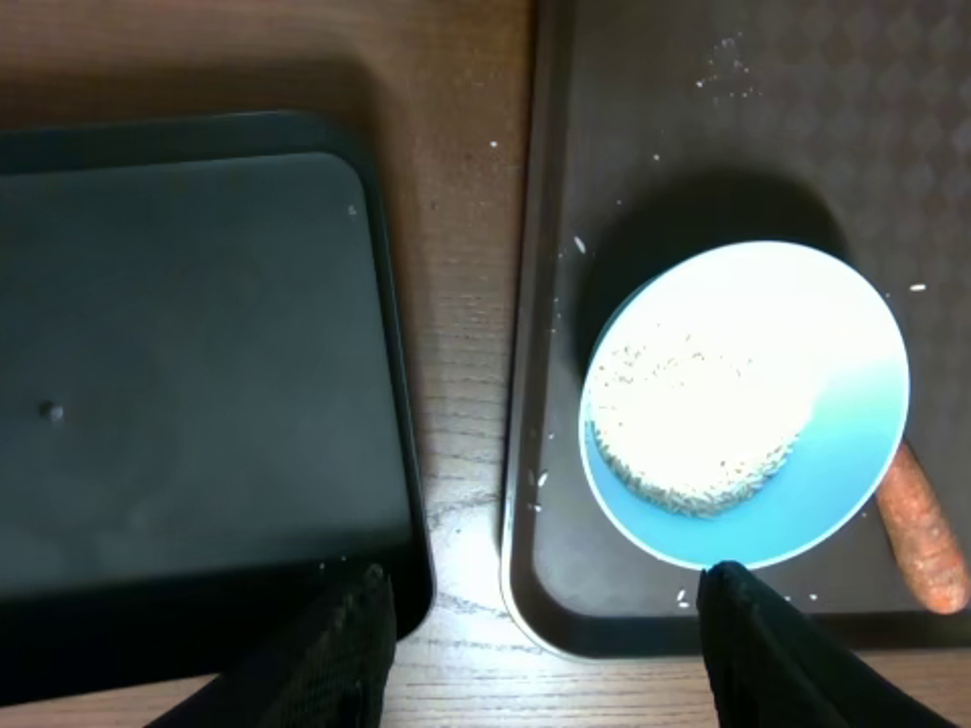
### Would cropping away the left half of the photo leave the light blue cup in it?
yes

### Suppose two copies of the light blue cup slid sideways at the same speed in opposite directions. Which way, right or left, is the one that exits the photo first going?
right

